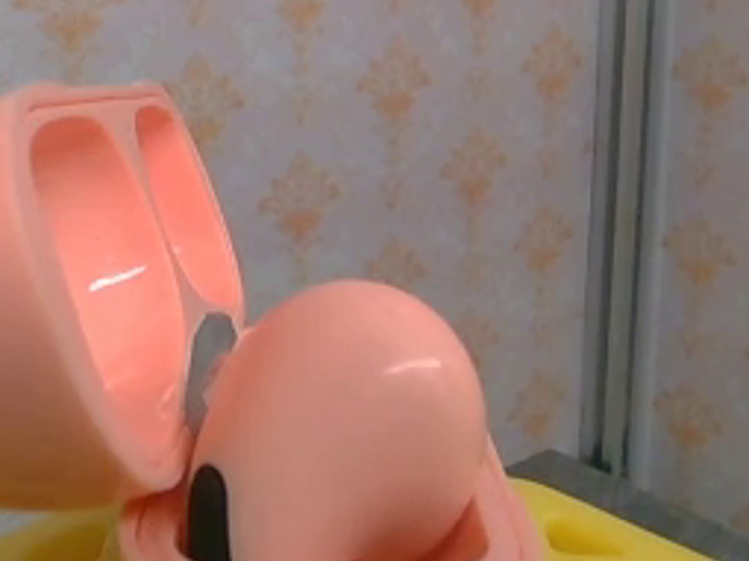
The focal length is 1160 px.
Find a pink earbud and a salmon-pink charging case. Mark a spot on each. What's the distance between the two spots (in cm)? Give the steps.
Pink earbud: at (345, 436), depth ≈ 6.2 cm
Salmon-pink charging case: at (36, 265), depth ≈ 5.8 cm
Offset across the image ≈ 1.8 cm
Depth offset = 6.2 − 5.8 = 0.4 cm
Total distance = √(offset across the image² + depth offset²) = √(1.8² + 0.4²) = 1.8 cm
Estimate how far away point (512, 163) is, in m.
0.782
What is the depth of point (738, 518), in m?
0.800
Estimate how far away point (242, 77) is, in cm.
63.7
